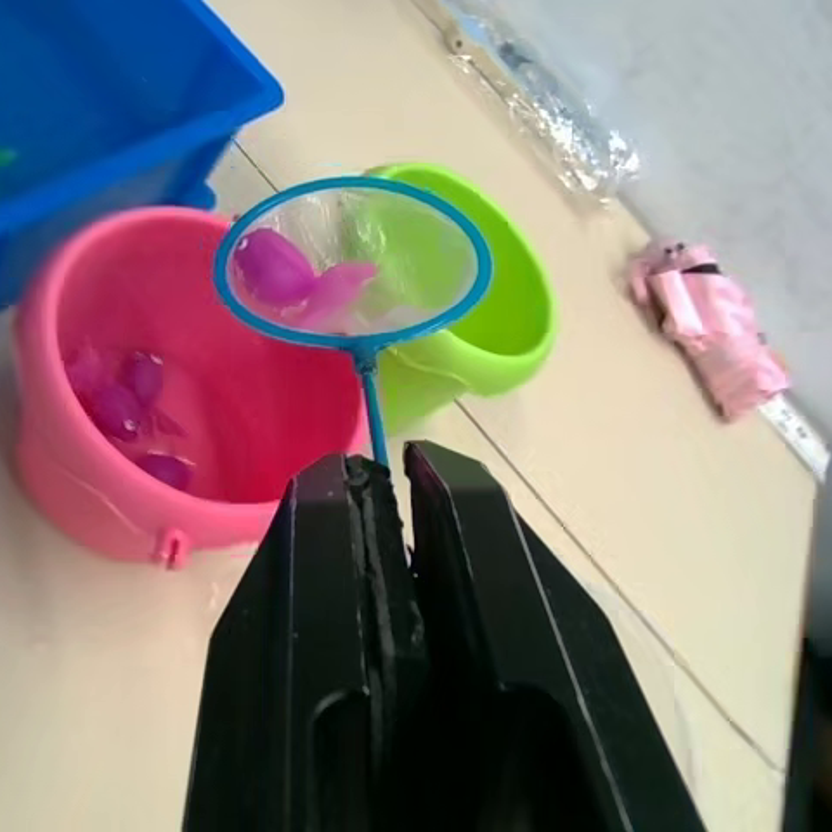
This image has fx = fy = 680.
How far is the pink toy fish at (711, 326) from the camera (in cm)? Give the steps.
True span ≈ 17.6 cm
Endpoints: (650, 244), (767, 399)
Span in the image = √((767 - 650)² + (399 - 244)²) = 194 px
Distance from the camera = focal length × true span / span in the image = 680 × 17.6 / 194 = 61.7 cm
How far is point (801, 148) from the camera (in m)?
0.620
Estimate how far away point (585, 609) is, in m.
0.064
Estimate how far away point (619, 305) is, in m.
0.568
